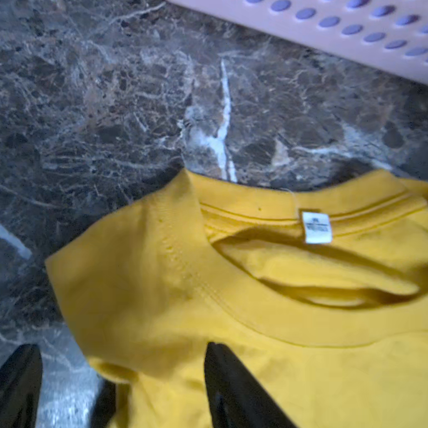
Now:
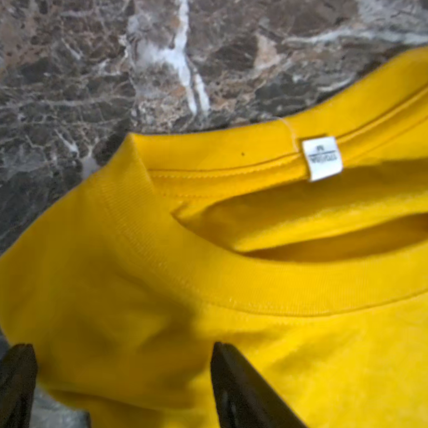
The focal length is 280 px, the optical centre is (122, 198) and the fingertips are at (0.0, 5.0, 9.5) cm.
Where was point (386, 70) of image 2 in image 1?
[368, 177]
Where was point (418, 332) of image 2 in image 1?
[357, 374]
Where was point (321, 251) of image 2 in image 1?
[308, 296]
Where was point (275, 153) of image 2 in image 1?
[282, 215]
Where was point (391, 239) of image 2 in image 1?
[353, 301]
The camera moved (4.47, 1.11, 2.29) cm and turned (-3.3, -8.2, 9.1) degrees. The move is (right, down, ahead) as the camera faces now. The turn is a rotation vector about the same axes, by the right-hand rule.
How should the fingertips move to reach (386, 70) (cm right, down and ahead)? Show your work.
Match in image 1: (368, 177)
Lens distortion: small, but non-square pixels can throw off triangulation
Estimated depth ≈ 11.9 cm
Right of the camera ≈ 11.2 cm
Down from the camera ≈ -5.1 cm
Offset = (right, down, depth) - fingertips = (11.2, -5.1, 11.9) - (0.0, 5.0, 9.5) = (11.2, -10.1, 2.4) cm
Between the fingers? no
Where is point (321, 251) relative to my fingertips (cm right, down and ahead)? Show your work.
Match in image 1: (308, 296)
Lens distortion: small
Corrected for the turn = (308, 296) rotated by (3.3, 8.2, -9.1) degrees = (382, 252)
Disparity in x = 382 - 321 = 61 px
Pixels from centre = 382 - 122 = 260 px
Depth = (focal length · move right - pixels from centre · move ahead) / disparity = (280 · 4.47 - 260 · 2.29) / 61 = (1251.6 - 595.4) / 61 = 656.2 / 61 = 10.8 cm
Right of the camera = (x - centre x) · depth / focal length = (321 - 122) · 10.8 / 280 = 7.7 cm
Down from the camera = (y - centre y) · depth / focal length = (251 - 198) · 10.8 / 280 = 2.0 cm
Offset = (right, down, depth) - fingertips = (7.7, 2.0, 10.8) - (0.0, 5.0, 9.5) = (7.7, -3.0, 1.3) cm
Between the fingers? no
